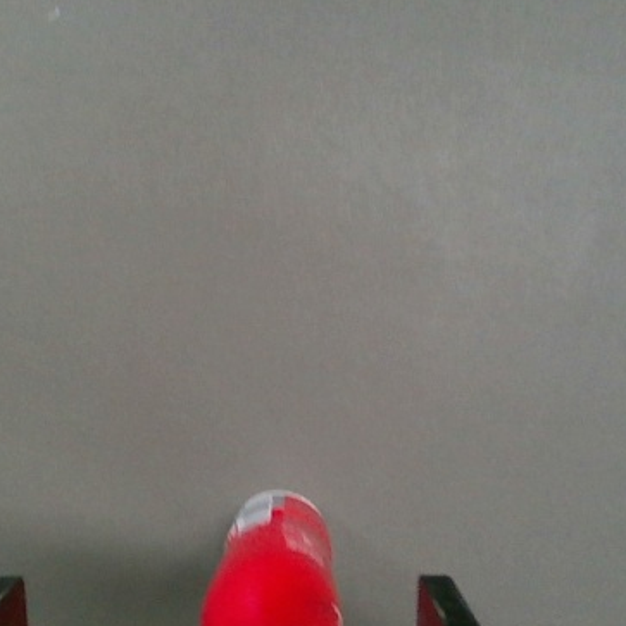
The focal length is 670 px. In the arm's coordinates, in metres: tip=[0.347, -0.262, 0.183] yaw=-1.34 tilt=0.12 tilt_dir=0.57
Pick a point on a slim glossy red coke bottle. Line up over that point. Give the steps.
Slim glossy red coke bottle: pixel (269, 609)
Spot straight below the gripper: (255, 454)
Offset right in the image ≈ 0.012 m
Offset up in the image ≈ -0.025 m
Image right, in the arm's axes = (cos(yaw), sin(yaw)) = (cos(-1.34), sin(-1.34)) = (0.229, -0.973)
Image up, in the arm's axes = (-sin(yaw), cos(yaw)) = (0.973, 0.229)
Move = offset right · image right + offset up · image up = 0.012 · (0.229, -0.973) + (-0.025) · (0.973, 0.229) = (-0.022, -0.017) m
New position = tip + move = (0.347, -0.262) + (-0.022, -0.017) = (0.325, -0.279) m
Length of the move = √((-0.022)² + (-0.017)²) = 0.028 m
Lined up before the move (within 0.02 m)? 0.028 ≥ 0.02, so no
